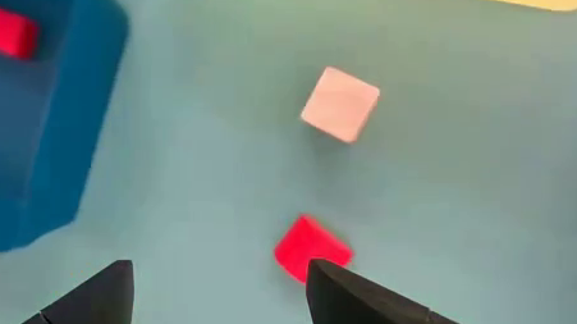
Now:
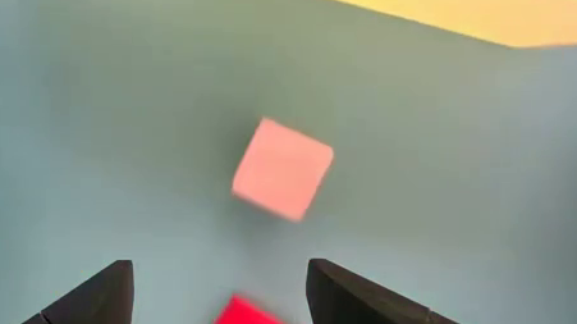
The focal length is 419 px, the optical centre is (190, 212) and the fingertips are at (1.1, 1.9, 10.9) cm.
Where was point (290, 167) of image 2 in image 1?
[345, 103]
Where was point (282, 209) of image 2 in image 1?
[338, 134]
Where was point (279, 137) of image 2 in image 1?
[338, 81]
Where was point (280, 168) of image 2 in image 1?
[338, 103]
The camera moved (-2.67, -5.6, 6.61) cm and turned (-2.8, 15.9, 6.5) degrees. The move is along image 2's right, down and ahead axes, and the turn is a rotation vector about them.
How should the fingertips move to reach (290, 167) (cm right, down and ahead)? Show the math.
In image 1: (345, 103)
Lens distortion: small
Corrected for the turn = (345, 103) rotated by (2.8, -15.9, -6.5) degrees = (210, 78)
Parallax in y = 78 − 167 = -89 px
Pixels from centre = 78 − 212 = -134 px
Depth = (focal length × move down − pixels from centre × move ahead) / parallax = (419 × (-5.6) − (-134) × 6.61) / (-89) = (-2346.4 − (-885.74)) / (-89) = -1460.66 / (-89) = 16.4 cm
Right of the camera = (x − centre x) × depth / focal length = (290 − 190) × 16.4 / 419 = 3.9 cm
Down from the camera = (y − centre y) × depth / focal length = (167 − 212) × 16.4 / 419 = -1.8 cm
From the fingertips = (right, down, depth) − fingertips = (3.9, -1.8, 16.4) − (1.1, 1.9, 10.9) = (2.8, -3.7, 5.5) cm
Between the fingers? no
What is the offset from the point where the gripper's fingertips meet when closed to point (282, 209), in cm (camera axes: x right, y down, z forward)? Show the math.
In image 1: (338, 134)
Lens distortion: small
Corrected for the turn = (338, 134) rotated by (2.8, -15.9, -6.5) degrees = (207, 108)
Parallax in y = 108 − 209 = -101 px
Pixels from centre = 108 − 212 = -104 px
Depth = (focal length × move down − pixels from centre × move ahead) / parallax = (419 × (-5.6) − (-104) × 6.61) / (-101) = (-2346.4 − (-687.44)) / (-101) = -1658.96 / (-101) = 16.4 cm
Right of the camera = (x − centre x) × depth / focal length = (282 − 190) × 16.4 / 419 = 3.6 cm
Down from the camera = (y − centre y) × depth / focal length = (209 − 212) × 16.4 / 419 = -0.1 cm
From the fingertips = (right, down, depth) − fingertips = (3.6, -0.1, 16.4) − (1.1, 1.9, 10.9) = (2.5, -2.0, 5.5) cm
Between the fingers? no
